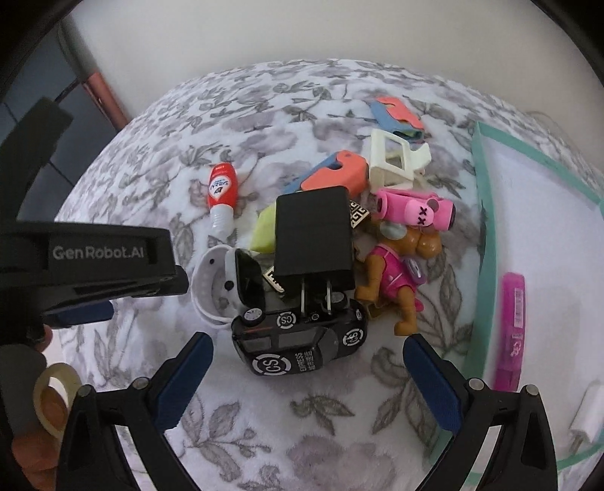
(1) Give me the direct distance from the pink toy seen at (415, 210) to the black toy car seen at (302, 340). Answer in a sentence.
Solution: That's roughly 8.4cm.
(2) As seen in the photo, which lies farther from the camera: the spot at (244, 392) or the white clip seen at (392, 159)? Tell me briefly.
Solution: The white clip seen at (392, 159), I'd say.
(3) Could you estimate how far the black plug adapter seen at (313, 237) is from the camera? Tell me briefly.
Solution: Around 11.2cm.
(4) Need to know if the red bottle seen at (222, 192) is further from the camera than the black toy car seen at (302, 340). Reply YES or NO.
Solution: YES
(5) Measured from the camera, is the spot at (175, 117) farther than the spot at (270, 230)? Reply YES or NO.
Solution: YES
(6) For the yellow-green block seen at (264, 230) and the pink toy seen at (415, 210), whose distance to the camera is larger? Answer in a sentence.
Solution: The more distant is the yellow-green block.
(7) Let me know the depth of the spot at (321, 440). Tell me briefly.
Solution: Looks like 10.7cm.
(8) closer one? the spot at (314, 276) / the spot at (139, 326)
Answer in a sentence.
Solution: The nearer one is the spot at (314, 276).
